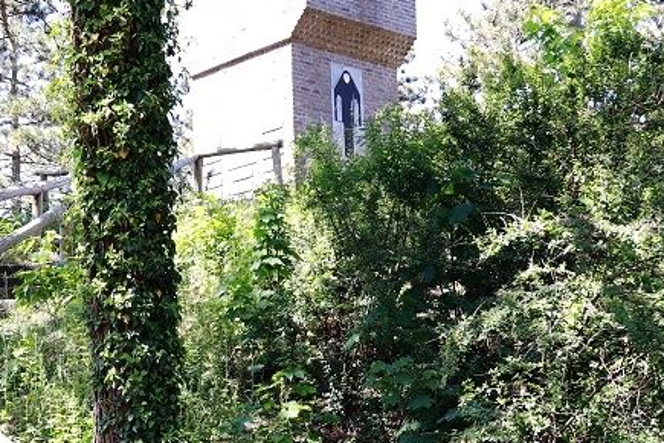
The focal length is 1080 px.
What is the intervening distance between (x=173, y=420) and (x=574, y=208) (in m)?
2.85

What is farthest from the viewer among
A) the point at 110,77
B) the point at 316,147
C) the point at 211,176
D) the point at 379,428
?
the point at 211,176

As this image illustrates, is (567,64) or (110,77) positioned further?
(567,64)

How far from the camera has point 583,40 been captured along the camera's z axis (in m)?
8.47

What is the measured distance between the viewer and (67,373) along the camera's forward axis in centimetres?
819

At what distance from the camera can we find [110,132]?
6.62 meters

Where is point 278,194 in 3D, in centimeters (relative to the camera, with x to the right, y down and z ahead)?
(-53, -26, 1054)

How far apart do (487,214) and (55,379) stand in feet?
11.3

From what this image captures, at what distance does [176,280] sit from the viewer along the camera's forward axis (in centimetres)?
673

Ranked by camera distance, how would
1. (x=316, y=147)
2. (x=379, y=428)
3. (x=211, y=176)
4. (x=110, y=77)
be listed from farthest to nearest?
1. (x=211, y=176)
2. (x=316, y=147)
3. (x=379, y=428)
4. (x=110, y=77)

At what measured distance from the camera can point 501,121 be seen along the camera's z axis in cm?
805

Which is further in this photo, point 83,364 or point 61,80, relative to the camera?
point 83,364

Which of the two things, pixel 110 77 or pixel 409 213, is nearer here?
pixel 110 77

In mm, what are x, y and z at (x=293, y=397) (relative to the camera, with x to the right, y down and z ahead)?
(-289, 1346, 8210)

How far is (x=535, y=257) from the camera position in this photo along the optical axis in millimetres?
7399

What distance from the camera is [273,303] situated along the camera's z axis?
28.5ft

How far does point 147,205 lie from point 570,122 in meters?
2.93

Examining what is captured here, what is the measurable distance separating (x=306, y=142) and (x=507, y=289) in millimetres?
4468

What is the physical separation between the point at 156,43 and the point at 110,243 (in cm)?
128

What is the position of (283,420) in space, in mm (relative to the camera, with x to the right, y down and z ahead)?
(-349, 1436, 7728)

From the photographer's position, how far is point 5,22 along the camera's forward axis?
1438cm

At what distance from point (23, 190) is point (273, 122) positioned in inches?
263

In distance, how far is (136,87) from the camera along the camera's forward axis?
6.66m
